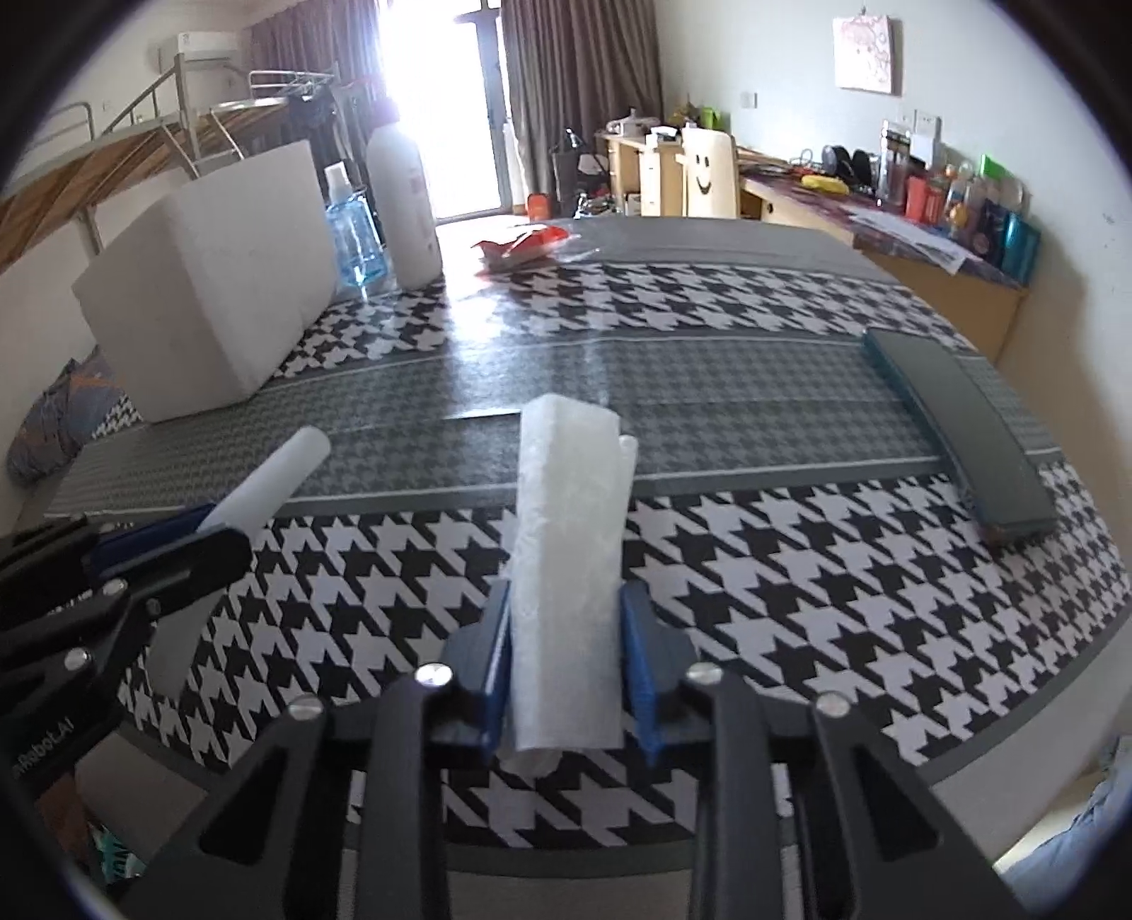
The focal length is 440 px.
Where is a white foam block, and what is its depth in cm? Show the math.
Location: (575, 458)
Edge pixels: (510, 571), (621, 576)
Size in the image = sqrt((621 - 510)**2 + (576 - 571)**2) = 111 px
Actual size ~ 3.0 cm
Distance from the camera = focal length * actual size / size in the image = 440 * 3.0 / 111 = 11.9 cm
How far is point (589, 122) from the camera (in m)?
2.580
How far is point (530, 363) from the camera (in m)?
0.225
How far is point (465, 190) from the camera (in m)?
3.106
